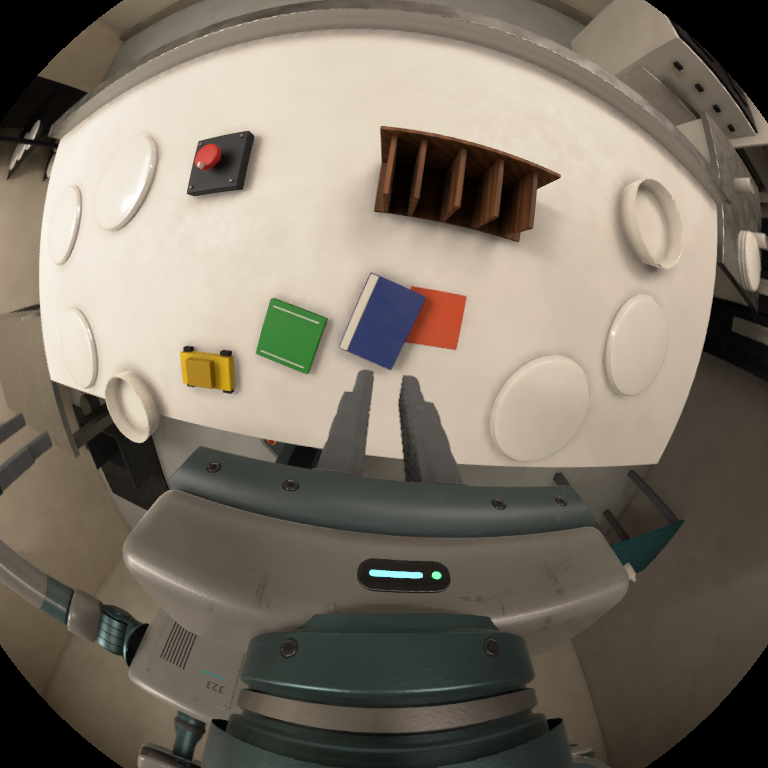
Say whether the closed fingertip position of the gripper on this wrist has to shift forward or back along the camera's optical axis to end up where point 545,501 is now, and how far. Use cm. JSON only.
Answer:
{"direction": "back", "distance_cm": 13.6}

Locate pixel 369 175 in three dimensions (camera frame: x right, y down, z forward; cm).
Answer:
(-2.5, -35.3, 38.3)

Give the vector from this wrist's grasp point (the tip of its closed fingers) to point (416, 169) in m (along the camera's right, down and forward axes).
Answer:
(0.044, -0.302, 0.100)

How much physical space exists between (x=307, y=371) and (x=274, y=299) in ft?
0.471

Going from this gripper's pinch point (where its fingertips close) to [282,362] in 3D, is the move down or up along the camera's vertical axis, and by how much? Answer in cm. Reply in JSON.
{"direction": "up", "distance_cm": 4.2}

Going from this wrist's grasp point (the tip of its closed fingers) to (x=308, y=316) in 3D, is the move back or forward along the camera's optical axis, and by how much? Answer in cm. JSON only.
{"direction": "forward", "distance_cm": 25.2}

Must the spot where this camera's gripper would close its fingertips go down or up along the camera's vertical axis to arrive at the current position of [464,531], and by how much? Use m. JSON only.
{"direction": "down", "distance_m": 0.034}

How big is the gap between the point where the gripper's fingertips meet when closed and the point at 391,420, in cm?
34.8

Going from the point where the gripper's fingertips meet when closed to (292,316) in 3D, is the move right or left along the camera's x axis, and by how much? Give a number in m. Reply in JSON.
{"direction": "left", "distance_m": 0.161}

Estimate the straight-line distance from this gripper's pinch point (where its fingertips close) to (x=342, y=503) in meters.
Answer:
0.146

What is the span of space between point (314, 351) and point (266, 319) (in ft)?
0.349

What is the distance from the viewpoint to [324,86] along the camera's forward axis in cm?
30.2

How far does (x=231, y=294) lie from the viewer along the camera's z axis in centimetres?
45.7

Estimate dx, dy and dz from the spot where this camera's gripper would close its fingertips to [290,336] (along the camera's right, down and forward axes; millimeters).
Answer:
(-168, -87, 265)

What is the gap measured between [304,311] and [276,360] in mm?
107

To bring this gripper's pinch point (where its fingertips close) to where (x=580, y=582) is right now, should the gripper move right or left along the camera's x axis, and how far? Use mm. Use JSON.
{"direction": "right", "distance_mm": 44}

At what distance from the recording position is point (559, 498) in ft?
0.240

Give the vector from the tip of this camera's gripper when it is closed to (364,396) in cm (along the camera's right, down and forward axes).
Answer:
(-1.3, 0.4, -5.2)

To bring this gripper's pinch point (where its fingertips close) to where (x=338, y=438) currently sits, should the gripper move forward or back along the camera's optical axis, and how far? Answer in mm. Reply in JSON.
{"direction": "back", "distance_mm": 95}

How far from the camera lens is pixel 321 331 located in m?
0.470
